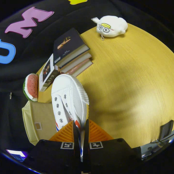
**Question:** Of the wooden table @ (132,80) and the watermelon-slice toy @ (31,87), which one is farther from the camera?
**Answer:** The watermelon-slice toy, by depth.

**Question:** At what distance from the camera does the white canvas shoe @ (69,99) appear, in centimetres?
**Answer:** Roughly 14.2 centimetres from the viewpoint.

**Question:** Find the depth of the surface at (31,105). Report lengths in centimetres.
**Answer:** The camera is 26.8 centimetres from the surface at (31,105).

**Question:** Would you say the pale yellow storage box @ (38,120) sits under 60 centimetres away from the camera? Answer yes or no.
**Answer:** Yes.

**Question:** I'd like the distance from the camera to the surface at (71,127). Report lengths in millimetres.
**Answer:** Maybe 108 millimetres.

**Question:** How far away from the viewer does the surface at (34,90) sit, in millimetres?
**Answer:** Looks like 568 millimetres.

